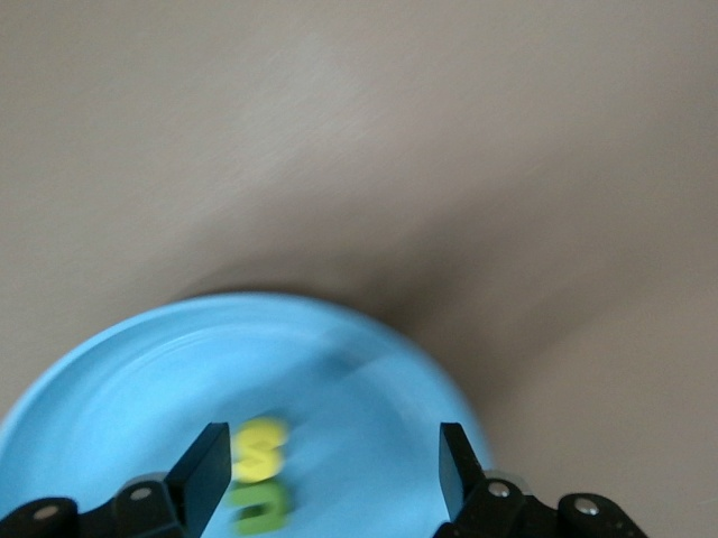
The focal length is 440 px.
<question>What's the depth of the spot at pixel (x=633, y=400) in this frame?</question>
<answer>About 21.1 centimetres</answer>
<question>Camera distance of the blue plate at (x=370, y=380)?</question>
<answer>About 18.3 centimetres</answer>
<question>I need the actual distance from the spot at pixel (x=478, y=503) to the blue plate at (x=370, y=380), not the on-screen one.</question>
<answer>About 8.3 centimetres</answer>
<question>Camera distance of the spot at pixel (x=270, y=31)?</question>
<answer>About 16.8 centimetres</answer>
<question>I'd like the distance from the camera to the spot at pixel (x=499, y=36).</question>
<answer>About 17.8 centimetres</answer>
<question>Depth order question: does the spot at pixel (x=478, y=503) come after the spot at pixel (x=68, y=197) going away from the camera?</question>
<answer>No</answer>
